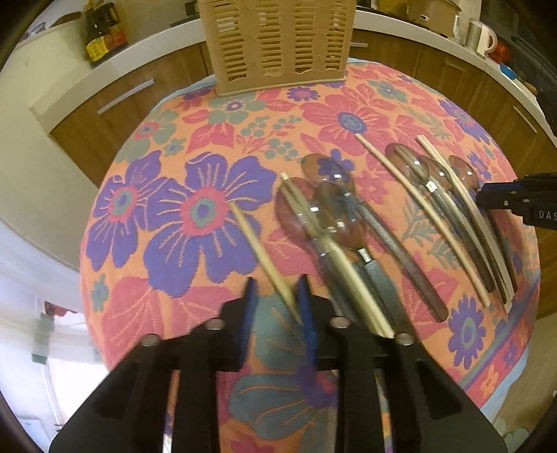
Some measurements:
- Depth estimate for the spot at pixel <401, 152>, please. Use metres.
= 0.173
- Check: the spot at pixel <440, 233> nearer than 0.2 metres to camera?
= yes
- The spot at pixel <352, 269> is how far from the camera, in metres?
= 0.126
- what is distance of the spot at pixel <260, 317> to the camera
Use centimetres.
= 12.1
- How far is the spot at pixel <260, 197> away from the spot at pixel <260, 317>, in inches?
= 3.3
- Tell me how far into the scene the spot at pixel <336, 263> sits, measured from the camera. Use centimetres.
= 12.9
